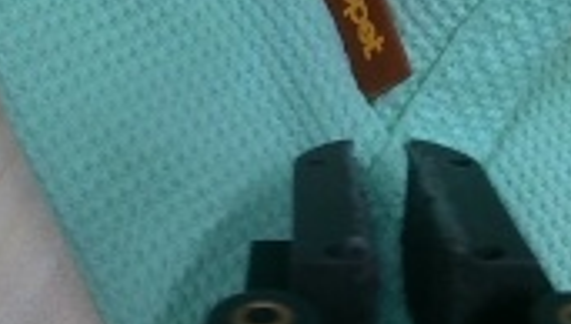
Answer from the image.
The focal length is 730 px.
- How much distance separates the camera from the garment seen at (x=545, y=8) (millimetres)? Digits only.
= 94
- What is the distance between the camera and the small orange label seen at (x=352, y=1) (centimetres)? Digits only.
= 10.2
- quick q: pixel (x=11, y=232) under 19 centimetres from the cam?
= yes
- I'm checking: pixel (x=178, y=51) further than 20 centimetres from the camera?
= no
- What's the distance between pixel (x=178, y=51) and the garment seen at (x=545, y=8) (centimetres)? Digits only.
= 5.1
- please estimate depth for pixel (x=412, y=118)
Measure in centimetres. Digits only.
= 9.8
